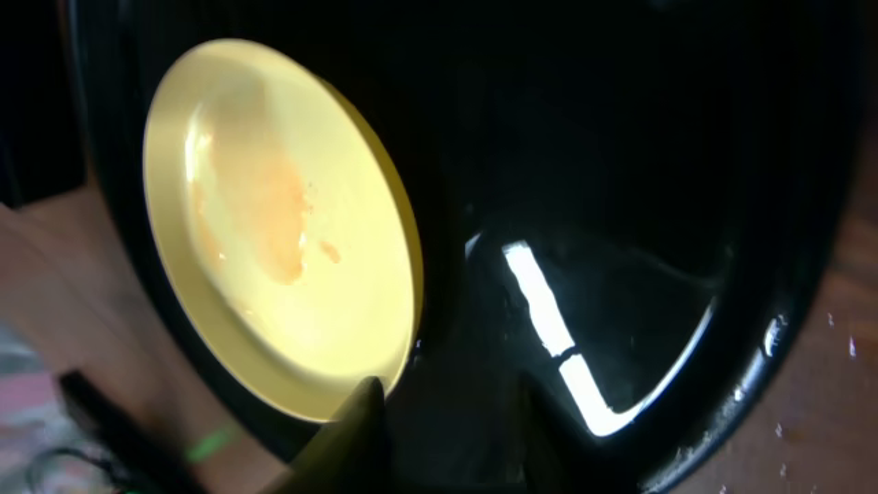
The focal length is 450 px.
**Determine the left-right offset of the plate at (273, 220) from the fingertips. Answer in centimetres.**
8.4 centimetres left to line up with the plate at (273, 220).

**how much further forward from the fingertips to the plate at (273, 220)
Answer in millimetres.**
140 millimetres ahead.

